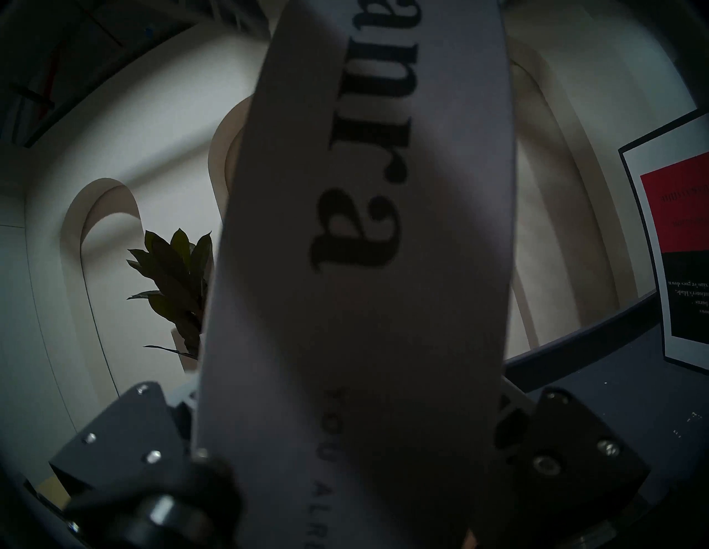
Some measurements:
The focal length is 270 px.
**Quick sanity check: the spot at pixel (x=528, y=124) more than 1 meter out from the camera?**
Yes.

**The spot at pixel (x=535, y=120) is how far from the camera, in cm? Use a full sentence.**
The camera is separated from the spot at pixel (x=535, y=120) by 146.8 centimeters.

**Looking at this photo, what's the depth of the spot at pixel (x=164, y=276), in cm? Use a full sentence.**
The spot at pixel (x=164, y=276) has a depth from the camera of 105.3 centimeters.

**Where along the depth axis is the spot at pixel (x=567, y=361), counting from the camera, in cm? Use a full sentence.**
The spot at pixel (x=567, y=361) has a depth from the camera of 32.5 centimeters.

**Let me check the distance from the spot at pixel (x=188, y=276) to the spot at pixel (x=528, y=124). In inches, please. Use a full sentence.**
The actual distance between the spot at pixel (x=188, y=276) and the spot at pixel (x=528, y=124) is close to 81.0 inches.

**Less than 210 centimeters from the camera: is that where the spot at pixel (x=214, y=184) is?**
Yes.

